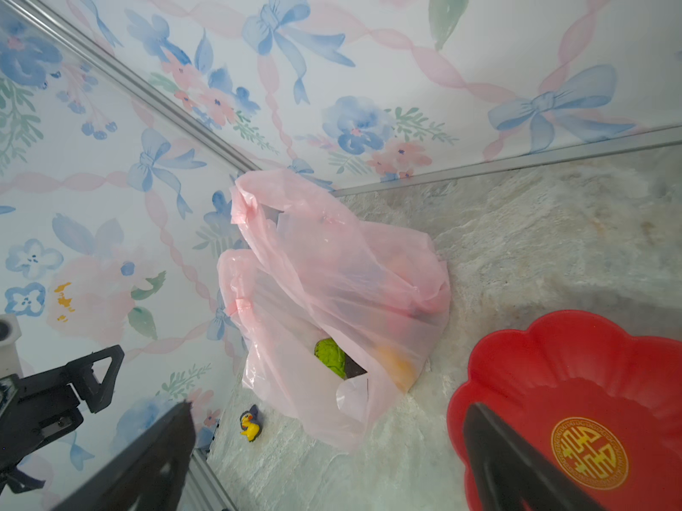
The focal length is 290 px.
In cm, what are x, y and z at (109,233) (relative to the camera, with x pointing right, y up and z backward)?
(-51.2, 4.7, -61.3)

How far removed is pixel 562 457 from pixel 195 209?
0.83 metres

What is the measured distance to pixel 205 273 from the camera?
2.521ft

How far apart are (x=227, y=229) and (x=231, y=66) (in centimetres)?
40.6

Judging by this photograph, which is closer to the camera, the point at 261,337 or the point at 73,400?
the point at 261,337

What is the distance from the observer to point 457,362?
42.6 centimetres

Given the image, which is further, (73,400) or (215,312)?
(215,312)

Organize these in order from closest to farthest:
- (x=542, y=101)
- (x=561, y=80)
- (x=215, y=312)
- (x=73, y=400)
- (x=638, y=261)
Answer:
(x=73, y=400) < (x=638, y=261) < (x=561, y=80) < (x=542, y=101) < (x=215, y=312)

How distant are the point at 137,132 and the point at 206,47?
0.29m

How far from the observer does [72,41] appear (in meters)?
0.56

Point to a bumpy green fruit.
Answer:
(331, 356)

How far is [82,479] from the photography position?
588 millimetres

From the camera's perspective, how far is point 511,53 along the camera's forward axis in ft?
1.23

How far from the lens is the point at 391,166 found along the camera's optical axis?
2.121 feet

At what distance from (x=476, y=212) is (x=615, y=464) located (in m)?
0.34

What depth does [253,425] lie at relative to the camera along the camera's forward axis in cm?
61.6

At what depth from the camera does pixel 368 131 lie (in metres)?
0.57

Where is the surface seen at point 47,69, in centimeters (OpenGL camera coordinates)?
(-58.0, 34.7, -54.3)
